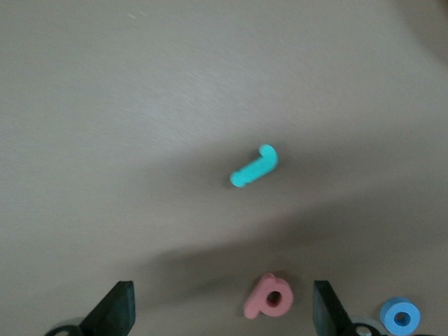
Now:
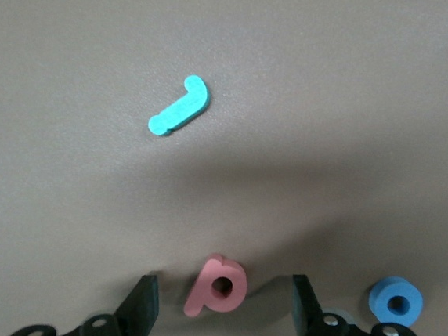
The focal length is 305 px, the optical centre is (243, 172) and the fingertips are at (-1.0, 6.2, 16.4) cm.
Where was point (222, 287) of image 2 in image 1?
[273, 299]
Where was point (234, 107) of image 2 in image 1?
[297, 168]
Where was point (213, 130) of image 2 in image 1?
[279, 183]
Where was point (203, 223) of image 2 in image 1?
[263, 250]
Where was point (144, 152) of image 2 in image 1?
[224, 197]
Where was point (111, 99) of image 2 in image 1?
[203, 157]
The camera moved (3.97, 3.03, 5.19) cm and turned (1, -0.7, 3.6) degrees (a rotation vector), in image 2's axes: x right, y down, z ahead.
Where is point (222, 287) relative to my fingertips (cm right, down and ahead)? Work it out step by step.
Same point in image 1: (273, 299)
Lens distortion: small
Without the rotation = (273, 299) rotated by (-1, 0.7, -3.6) degrees = (285, 303)
Disparity in x = 285 - 222 = 63 px
Pixels from centre = 285 - 243 = 42 px
Depth = (focal length * move right - pixels from centre * move ahead) / disparity = (305 * 3.97 - 42 * 5.19) / 63 = (1210.85 - 217.98) / 63 = 992.87 / 63 = 15.8 cm
Right of the camera = (x - centre x) * depth / focal length = (222 - 243) * 15.8 / 305 = -1.1 cm
Down from the camera = (y - centre y) * depth / focal length = (287 - 172) * 15.8 / 305 = 6.0 cm
From the fingertips = (right, down, depth) - fingertips = (-1.1, 6.0, 15.8) - (-1.0, 6.2, 16.4) = (-0.1, -0.2, -0.6) cm
Would the fingertips close on that exact spot? yes
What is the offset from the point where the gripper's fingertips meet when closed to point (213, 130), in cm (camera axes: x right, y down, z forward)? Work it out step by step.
Same point in image 1: (279, 183)
Lens distortion: small
Without the rotation = (279, 183) rotated by (-1, 0.7, -3.6) degrees = (284, 186)
Disparity in x = 284 - 213 = 71 px
Pixels from centre = 284 - 243 = 41 px
Depth = (focal length * move right - pixels from centre * move ahead) / disparity = (305 * 3.97 - 41 * 5.19) / 71 = (1210.85 - 212.79) / 71 = 998.06 / 71 = 14.1 cm
Right of the camera = (x - centre x) * depth / focal length = (213 - 243) * 14.1 / 305 = -1.4 cm
Down from the camera = (y - centre y) * depth / focal length = (130 - 172) * 14.1 / 305 = -1.9 cm
From the fingertips = (right, down, depth) - fingertips = (-1.4, -1.9, 14.1) - (-1.0, 6.2, 16.4) = (-0.4, -8.1, -2.3) cm
Would the fingertips close on that exact spot? no
